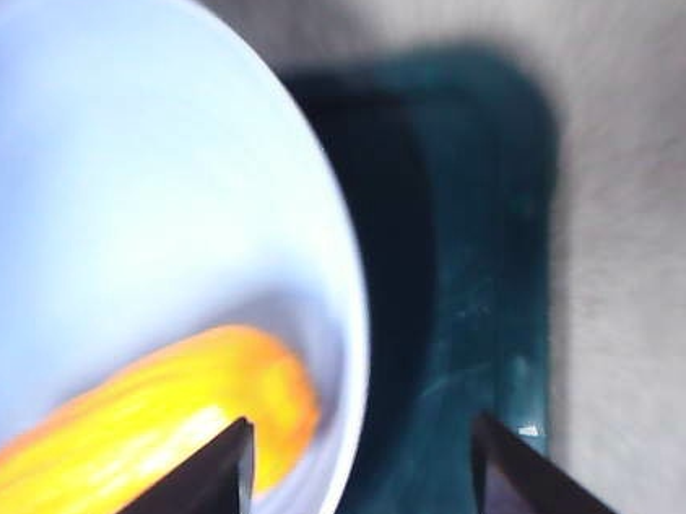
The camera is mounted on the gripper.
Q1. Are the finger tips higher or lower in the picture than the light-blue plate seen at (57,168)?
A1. Lower.

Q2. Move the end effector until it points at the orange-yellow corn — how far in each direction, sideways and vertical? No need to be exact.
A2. Left: 6 cm / down: 4 cm.

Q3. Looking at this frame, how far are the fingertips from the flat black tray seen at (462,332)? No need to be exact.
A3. About 7 cm.

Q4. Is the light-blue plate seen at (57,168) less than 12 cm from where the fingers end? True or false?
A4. False.

